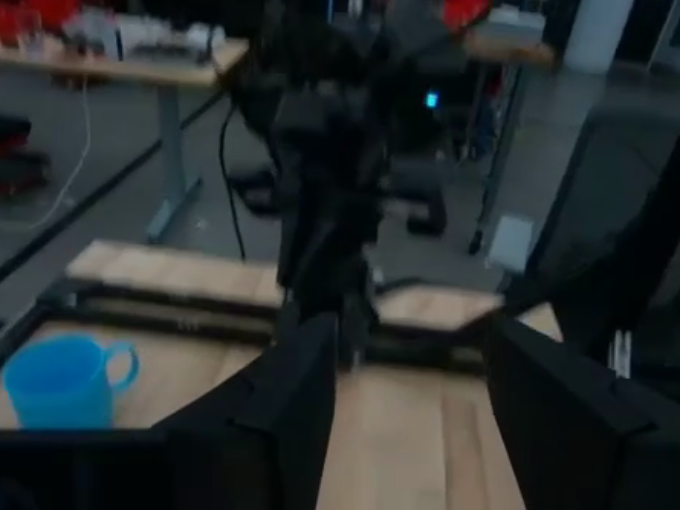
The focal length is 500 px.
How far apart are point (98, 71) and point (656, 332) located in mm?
2277

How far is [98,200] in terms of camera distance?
2.75 meters

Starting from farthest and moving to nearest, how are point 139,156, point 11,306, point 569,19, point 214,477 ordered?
1. point 569,19
2. point 139,156
3. point 11,306
4. point 214,477

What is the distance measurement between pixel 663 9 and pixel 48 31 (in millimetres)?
6046

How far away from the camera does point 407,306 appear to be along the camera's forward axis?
2.566 ft

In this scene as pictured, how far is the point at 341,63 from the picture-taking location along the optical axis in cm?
41.3

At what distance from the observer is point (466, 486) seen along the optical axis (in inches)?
20.84

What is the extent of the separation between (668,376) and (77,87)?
4551 mm

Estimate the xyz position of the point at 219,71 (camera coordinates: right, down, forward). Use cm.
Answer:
(-54.6, -84.0, 229.6)

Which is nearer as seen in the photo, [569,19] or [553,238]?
[553,238]

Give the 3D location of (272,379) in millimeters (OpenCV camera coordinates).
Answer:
(-10, 18, 74)

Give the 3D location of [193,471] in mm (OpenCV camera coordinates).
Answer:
(-11, 17, 39)

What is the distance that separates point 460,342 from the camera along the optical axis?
66.5cm

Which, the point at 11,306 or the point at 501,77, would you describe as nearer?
the point at 11,306

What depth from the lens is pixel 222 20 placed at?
5.04 meters

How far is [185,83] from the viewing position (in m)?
2.16

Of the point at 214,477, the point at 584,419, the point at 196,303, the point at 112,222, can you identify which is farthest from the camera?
the point at 112,222

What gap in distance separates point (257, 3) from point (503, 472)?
209.57 inches

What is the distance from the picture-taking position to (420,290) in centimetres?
82.3

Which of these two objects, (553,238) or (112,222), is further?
(112,222)

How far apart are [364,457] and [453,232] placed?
2.47m

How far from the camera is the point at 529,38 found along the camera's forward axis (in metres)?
2.28

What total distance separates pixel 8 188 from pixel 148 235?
86.4 cm
